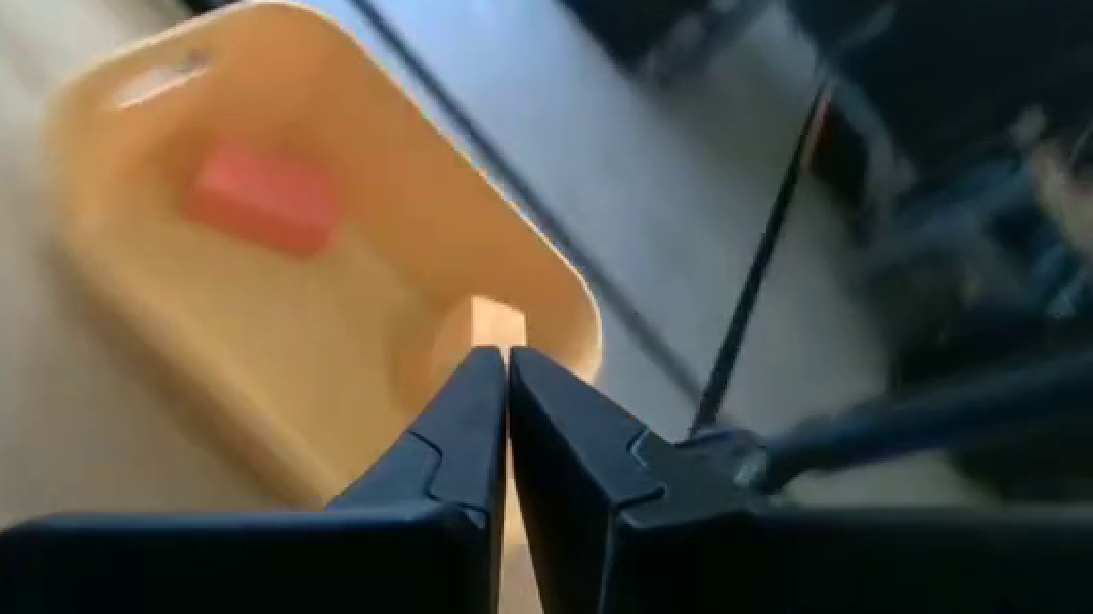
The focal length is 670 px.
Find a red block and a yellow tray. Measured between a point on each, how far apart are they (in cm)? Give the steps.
Red block: at (260, 197), depth ≈ 27.7 cm
Yellow tray: at (320, 279), depth ≈ 31.0 cm
Difference in the image plane ≈ 4.0 cm
Depth difference = 31.0 - 27.7 = 3.3 cm
Straight-line distance = √(difference in the image plane² + depth difference²) = √(4.0² + 3.3²) = 5.2 cm
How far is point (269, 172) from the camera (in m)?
0.29
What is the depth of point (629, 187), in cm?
231.6
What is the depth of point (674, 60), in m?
2.83
